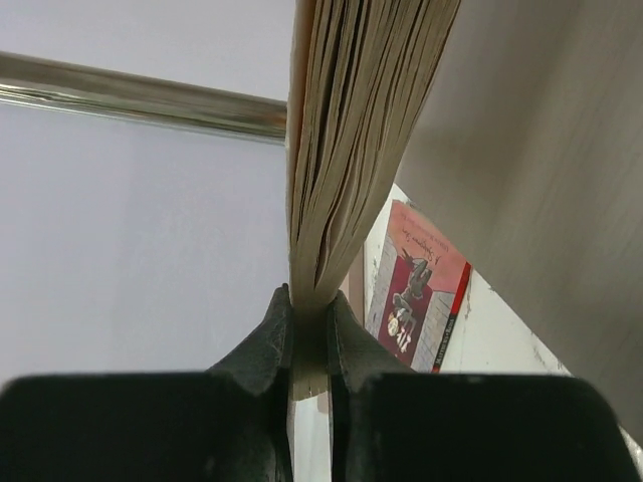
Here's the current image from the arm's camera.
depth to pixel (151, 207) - 818 mm
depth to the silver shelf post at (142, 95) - 225 mm
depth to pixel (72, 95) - 220 mm
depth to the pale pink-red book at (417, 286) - 327 mm
